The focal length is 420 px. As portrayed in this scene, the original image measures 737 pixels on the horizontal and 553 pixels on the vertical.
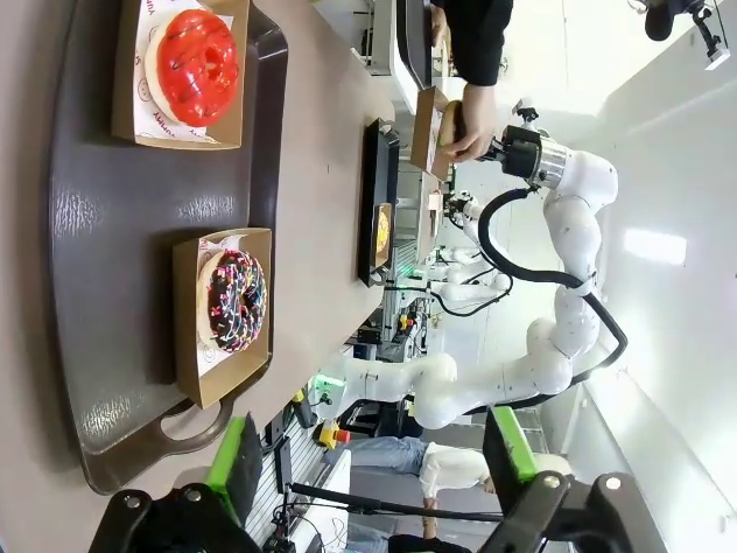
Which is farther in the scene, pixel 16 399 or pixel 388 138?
pixel 388 138

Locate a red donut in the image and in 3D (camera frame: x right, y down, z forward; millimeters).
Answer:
(196, 65), at (-120, -148, 254)

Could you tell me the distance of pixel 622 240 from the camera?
3054 mm

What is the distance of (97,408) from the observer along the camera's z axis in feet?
0.799

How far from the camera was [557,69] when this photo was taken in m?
3.813

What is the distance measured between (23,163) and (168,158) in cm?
13.4

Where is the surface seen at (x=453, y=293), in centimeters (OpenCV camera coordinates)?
(57.5, 11.4, 283.4)

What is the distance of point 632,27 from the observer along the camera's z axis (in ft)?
10.335

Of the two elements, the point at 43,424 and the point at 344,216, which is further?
the point at 344,216

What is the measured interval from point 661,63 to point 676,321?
5.846 ft

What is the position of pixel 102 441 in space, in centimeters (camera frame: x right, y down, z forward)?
(-19.3, 11.9, 24.6)

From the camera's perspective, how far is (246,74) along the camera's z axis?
0.389 meters

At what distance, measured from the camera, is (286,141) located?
512 mm

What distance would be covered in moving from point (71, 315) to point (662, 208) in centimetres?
312.1

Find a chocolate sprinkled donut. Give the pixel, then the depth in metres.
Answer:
(234, 300), 0.353 metres

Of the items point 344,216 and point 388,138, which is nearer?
point 344,216

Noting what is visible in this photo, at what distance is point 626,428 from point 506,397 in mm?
2367

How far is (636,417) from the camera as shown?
2.472 metres

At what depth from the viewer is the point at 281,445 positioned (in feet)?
3.106
